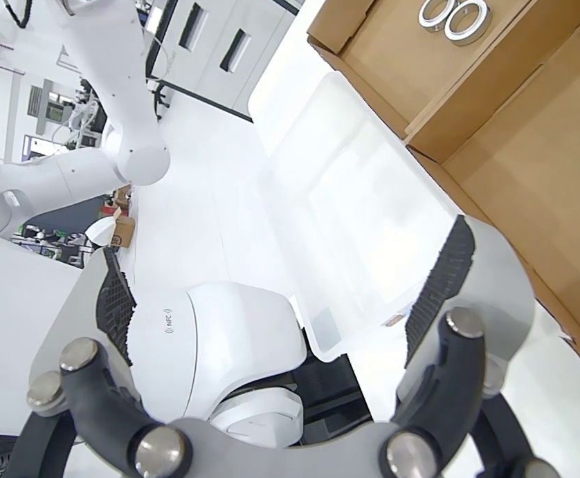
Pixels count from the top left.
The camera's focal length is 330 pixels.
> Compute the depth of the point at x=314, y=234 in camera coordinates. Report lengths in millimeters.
506 millimeters
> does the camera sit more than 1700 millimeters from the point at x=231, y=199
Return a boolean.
true
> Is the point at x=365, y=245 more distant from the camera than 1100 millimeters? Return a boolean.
false
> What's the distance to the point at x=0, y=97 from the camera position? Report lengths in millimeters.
5510 millimeters
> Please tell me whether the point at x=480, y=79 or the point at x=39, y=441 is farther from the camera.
the point at x=480, y=79
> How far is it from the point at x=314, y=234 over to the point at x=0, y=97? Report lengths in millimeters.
7578 millimeters
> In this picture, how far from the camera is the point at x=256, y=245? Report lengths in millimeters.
2104 millimeters
